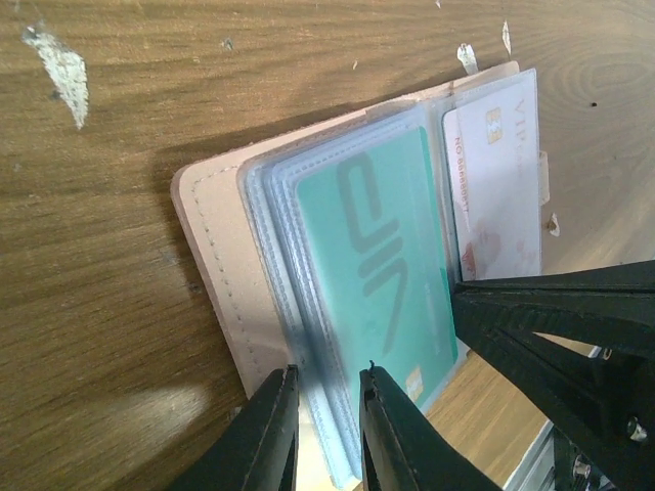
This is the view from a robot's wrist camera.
<question>In Hebrew reading order, which of the white card near column 492, row 132 or the teal card near column 366, row 205 would be read first?</question>
<answer>The white card</answer>
<question>If the two objects switched spots, which would shift left in the camera's view, the teal card near column 366, row 205 or the white card near column 492, row 132?</question>
<answer>The white card</answer>
